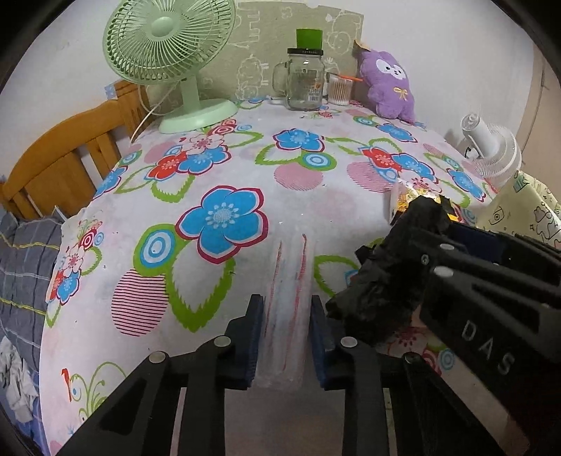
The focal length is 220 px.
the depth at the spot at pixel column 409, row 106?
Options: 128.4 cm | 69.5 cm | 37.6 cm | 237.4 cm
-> 37.6 cm
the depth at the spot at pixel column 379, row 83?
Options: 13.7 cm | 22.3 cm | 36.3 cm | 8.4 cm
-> 36.3 cm
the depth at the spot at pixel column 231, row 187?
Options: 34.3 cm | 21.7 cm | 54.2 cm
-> 21.7 cm
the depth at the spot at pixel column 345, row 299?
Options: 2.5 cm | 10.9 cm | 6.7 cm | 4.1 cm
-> 10.9 cm
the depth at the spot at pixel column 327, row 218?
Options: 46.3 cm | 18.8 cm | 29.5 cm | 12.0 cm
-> 18.8 cm
